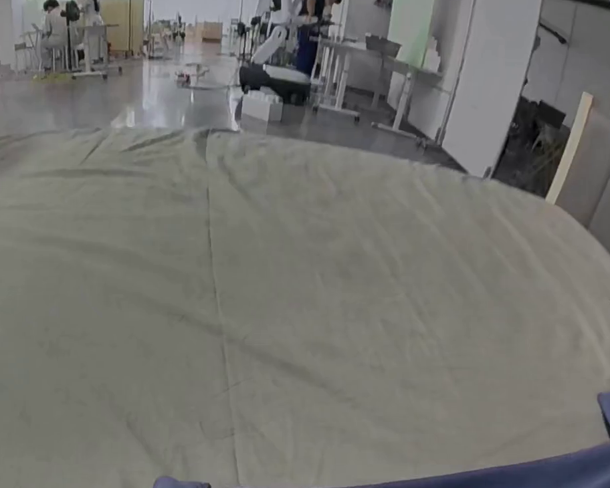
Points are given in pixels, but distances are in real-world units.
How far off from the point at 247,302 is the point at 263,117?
2.872 metres

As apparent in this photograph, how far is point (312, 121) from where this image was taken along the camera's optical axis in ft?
11.068

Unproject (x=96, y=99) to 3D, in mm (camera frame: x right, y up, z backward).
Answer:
(-1944, 1576, -3346)

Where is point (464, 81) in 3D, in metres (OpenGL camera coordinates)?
(1.450, 1.447, -3.099)

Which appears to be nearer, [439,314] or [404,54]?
[439,314]

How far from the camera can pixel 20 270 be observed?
1.029 feet

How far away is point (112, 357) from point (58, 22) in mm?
6201

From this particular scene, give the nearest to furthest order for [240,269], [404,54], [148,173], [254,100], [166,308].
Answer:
1. [166,308]
2. [240,269]
3. [148,173]
4. [254,100]
5. [404,54]

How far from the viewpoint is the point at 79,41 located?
4500mm

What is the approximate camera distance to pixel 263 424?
9.62 inches

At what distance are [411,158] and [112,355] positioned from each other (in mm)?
3136

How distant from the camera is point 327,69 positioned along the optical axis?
462.3cm

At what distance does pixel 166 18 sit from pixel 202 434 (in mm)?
7031

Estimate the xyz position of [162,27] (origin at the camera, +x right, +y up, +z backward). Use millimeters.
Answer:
(-2057, 3826, -5661)

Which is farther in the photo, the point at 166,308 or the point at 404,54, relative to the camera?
the point at 404,54

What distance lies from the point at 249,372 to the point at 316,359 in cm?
6.2

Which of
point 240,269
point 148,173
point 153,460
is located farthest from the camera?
point 148,173

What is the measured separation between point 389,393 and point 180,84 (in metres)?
4.583

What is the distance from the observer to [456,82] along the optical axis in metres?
3.244

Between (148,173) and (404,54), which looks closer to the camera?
(148,173)

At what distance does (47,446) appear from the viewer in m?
0.177

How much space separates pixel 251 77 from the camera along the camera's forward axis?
3628mm

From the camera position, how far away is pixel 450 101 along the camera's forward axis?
3.356 meters
